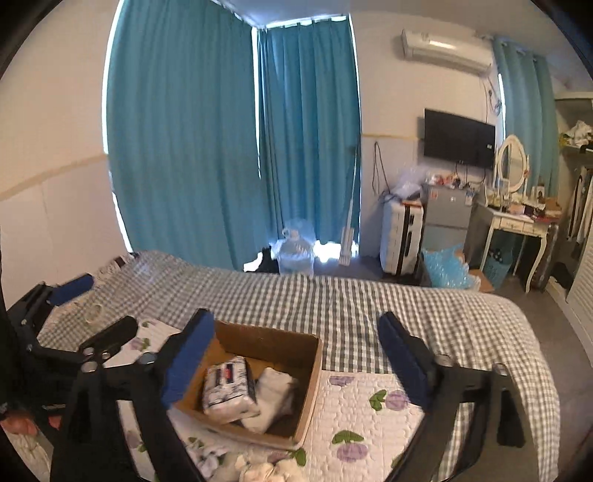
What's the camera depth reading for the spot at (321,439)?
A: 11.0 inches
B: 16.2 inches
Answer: A
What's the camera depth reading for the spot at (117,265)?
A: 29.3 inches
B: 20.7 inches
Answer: A
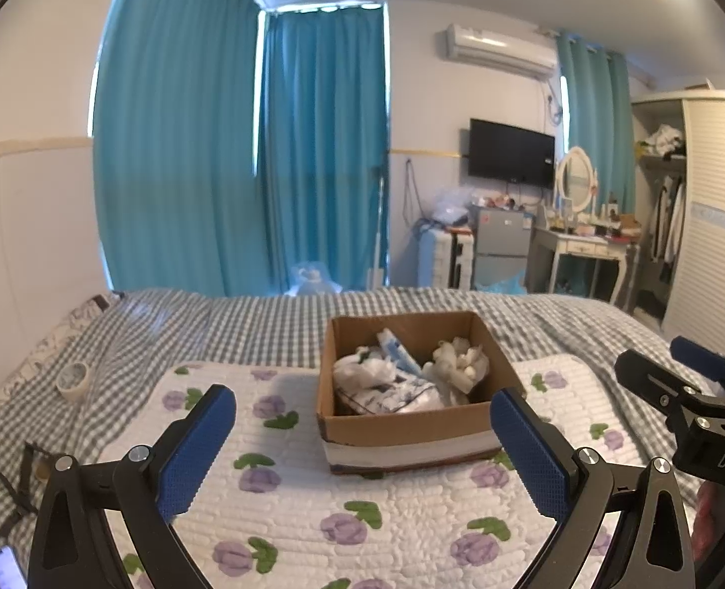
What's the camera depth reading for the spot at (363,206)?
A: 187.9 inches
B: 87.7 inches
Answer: B
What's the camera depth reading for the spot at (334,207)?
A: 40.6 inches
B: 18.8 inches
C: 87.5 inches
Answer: C
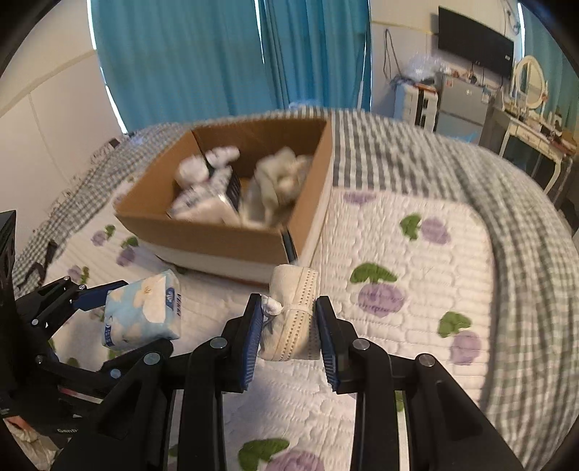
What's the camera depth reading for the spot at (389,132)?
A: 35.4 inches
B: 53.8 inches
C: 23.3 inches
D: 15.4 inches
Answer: D
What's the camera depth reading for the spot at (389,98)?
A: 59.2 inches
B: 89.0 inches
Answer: A
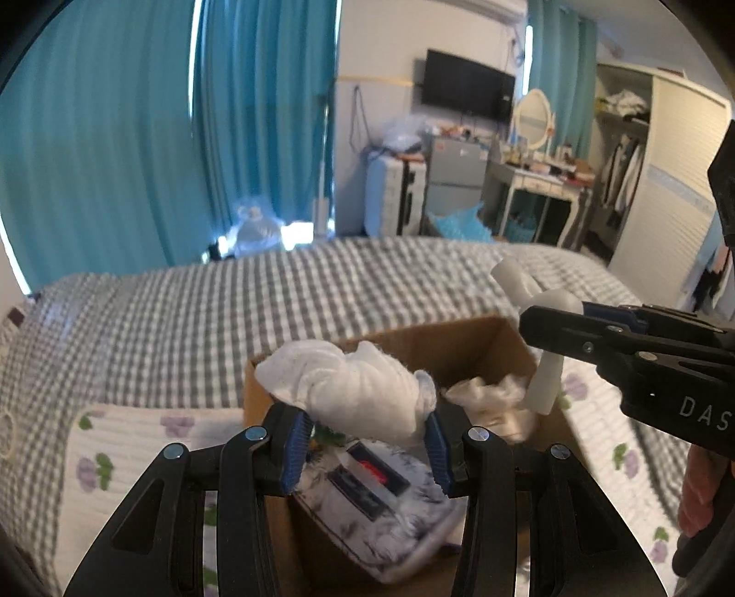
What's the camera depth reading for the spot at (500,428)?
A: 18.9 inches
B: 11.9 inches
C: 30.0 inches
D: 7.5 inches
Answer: D
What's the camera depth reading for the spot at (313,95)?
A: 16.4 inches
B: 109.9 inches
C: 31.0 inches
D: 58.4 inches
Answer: D
